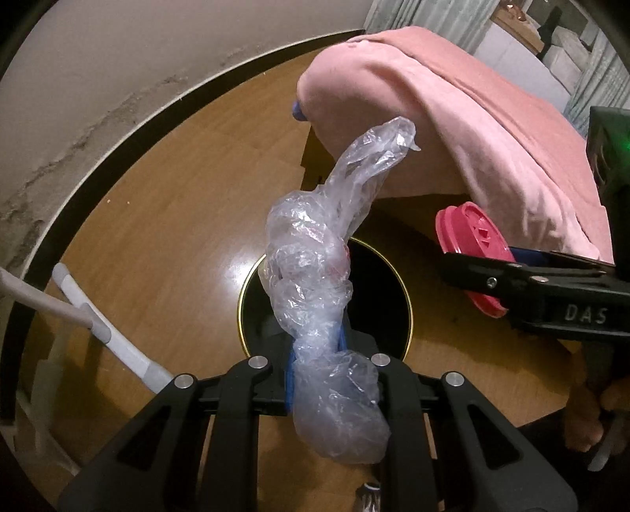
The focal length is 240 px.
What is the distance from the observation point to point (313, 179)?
529 mm

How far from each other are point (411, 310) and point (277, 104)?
914 millimetres

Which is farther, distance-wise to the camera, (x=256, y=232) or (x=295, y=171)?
(x=295, y=171)

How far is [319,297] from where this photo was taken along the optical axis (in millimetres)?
101

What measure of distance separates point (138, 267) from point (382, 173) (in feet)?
1.94

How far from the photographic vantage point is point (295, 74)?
3.259ft

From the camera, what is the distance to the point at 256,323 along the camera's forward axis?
28.9 centimetres

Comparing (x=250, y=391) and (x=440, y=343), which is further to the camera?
(x=440, y=343)

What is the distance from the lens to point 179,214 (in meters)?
0.56

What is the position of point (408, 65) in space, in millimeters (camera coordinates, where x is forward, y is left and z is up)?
(345, -185, 378)

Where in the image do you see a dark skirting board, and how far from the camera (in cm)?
(150, 130), 58.0 cm

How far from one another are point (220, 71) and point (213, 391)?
3.527 feet

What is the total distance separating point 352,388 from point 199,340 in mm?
489

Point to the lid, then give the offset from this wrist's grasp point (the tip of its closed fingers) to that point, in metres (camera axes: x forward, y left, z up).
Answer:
[472,244], offset (-0.012, -0.090, 0.041)

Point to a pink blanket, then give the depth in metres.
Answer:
[472, 117], 0.244 metres

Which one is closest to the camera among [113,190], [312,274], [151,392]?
[312,274]

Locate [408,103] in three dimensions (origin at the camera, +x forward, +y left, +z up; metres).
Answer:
(0.232, -0.111, 0.182)

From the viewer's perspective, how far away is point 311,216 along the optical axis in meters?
0.11

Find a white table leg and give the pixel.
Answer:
[98, 331]

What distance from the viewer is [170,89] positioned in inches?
21.78

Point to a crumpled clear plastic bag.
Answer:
(315, 268)

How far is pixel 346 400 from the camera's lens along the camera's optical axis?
0.06m
